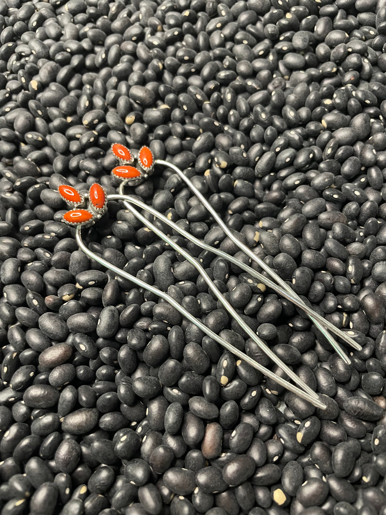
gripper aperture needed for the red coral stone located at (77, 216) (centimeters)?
About 0.5 cm
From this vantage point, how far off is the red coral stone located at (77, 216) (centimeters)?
About 15.7 cm
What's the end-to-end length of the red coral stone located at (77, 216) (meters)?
About 0.010 m
